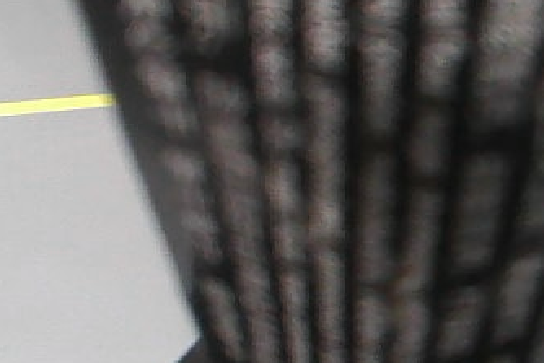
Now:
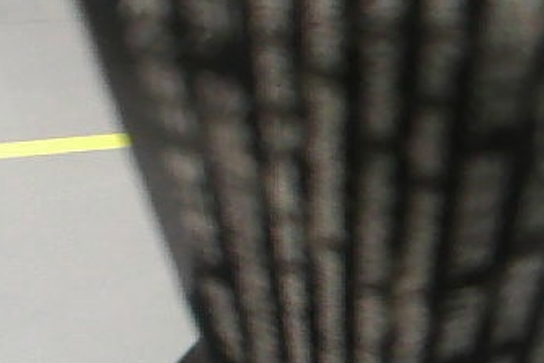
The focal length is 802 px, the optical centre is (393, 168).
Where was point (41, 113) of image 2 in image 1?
[44, 76]
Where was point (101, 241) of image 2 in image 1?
[101, 186]
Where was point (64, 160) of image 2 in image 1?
[66, 117]
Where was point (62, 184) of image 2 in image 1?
[64, 138]
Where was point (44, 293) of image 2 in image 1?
[49, 230]
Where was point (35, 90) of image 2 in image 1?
[37, 56]
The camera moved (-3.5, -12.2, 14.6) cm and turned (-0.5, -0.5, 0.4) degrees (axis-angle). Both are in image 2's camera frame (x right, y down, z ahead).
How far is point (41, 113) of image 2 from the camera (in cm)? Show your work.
In image 1: (44, 76)
Lens distortion: small
Corrected for the turn = (44, 76) rotated by (0.5, 0.5, -0.4) degrees = (51, 72)
Shift in y = 72 - 113 = -41 px
Pixels from centre = 72 - 168 = -96 px
Depth = (focal length · move down - pixels from centre · move ahead) / shift = (802 · (-12.2) - (-96) · 14.6) / (-41) = (-9784.4 - (-1401.6)) / (-41) = -8382.8 / (-41) = 204.5 cm
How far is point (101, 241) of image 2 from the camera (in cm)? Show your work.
In image 1: (101, 186)
Lens distortion: small
Corrected for the turn = (101, 186) rotated by (0.5, 0.5, -0.4) degrees = (109, 181)
Shift in y = 181 - 241 = -60 px
Pixels from centre = 181 - 168 = 13 px
Depth = (focal length · move down - pixels from centre · move ahead) / shift = (802 · (-12.2) - 13 · 14.6) / (-60) = (-9784.4 - 189.8) / (-60) = -9974.2 / (-60) = 166.2 cm
